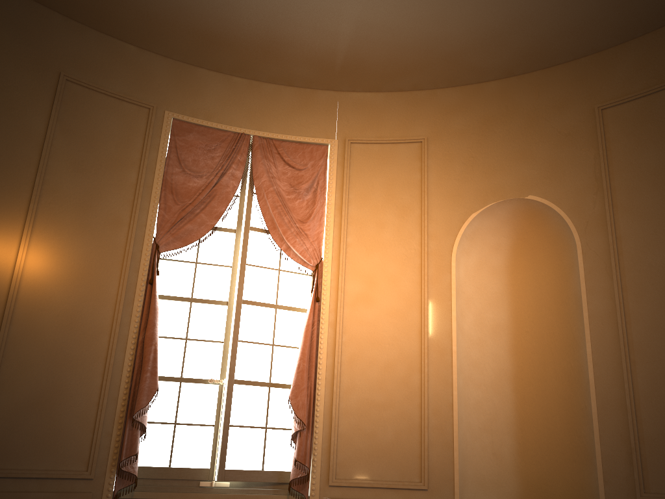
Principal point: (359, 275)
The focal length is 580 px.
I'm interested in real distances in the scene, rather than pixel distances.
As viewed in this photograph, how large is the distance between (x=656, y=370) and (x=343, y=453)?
2.18m

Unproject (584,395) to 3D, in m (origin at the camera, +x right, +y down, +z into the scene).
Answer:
(1.59, 0.84, 4.08)

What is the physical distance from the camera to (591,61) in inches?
179

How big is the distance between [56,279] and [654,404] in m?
4.00

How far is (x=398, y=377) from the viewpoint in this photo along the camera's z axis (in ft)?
14.1

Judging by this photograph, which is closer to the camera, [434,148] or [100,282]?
[100,282]

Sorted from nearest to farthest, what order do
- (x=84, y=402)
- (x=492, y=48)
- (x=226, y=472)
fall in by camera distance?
(x=84, y=402) → (x=226, y=472) → (x=492, y=48)

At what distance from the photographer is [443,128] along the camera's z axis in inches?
193

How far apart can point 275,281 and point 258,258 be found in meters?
0.23

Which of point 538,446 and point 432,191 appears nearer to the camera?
point 538,446

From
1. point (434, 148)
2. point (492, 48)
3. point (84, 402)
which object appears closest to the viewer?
point (84, 402)

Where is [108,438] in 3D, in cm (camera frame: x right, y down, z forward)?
(-167, 108, 383)

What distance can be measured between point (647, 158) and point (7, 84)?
4494 millimetres

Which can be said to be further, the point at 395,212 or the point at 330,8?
the point at 395,212

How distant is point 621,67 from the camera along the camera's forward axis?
4379 mm

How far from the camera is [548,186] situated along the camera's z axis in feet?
14.5

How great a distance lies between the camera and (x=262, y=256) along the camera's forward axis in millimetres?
4685

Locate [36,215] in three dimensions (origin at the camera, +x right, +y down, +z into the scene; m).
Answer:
(-2.20, -0.41, 3.92)

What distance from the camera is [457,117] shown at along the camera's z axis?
490 centimetres

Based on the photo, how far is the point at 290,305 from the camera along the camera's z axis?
4672 millimetres

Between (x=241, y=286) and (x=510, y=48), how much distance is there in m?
2.82

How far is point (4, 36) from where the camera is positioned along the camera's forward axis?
13.2 feet

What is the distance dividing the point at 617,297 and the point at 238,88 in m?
3.45
